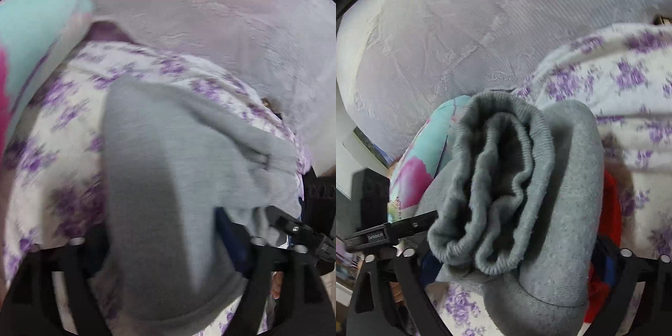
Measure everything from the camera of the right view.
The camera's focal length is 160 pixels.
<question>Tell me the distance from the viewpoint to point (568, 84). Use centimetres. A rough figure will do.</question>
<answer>21 centimetres.</answer>
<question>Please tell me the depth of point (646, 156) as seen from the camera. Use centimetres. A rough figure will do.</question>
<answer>12 centimetres.</answer>
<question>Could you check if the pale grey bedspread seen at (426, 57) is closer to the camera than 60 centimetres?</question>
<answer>Yep.</answer>
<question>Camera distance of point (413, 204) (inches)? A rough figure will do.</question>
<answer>11 inches.</answer>
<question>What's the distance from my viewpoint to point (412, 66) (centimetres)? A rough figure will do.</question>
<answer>36 centimetres.</answer>
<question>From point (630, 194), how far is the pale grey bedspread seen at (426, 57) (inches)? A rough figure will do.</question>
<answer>21 inches.</answer>
